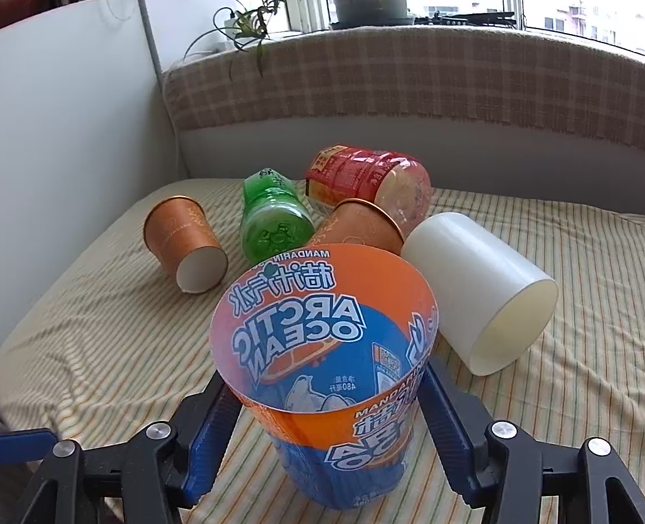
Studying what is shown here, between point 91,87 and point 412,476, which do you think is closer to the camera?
point 412,476

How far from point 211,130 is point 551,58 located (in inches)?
22.05

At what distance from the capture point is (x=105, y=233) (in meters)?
0.447

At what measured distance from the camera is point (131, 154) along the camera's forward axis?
0.537m

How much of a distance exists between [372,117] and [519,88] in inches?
8.38

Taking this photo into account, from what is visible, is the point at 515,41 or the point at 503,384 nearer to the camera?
the point at 503,384

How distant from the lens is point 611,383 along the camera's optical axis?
15.9cm

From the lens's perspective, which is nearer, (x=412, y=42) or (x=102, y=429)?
(x=102, y=429)

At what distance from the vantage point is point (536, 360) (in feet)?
0.621

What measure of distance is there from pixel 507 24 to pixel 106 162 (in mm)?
849

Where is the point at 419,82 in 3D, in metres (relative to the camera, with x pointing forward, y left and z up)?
(0.403, -0.127, 0.241)

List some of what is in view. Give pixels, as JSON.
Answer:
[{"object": "orange-and-blue cut plastic bottle cup", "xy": [338, 378]}]

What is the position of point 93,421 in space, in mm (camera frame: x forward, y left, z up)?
(200, 177, -119)

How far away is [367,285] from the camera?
0.367ft

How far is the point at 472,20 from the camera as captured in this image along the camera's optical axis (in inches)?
22.67

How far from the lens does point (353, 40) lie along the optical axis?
399 millimetres

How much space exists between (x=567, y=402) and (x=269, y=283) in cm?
19.2

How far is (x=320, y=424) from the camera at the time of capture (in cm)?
8.0
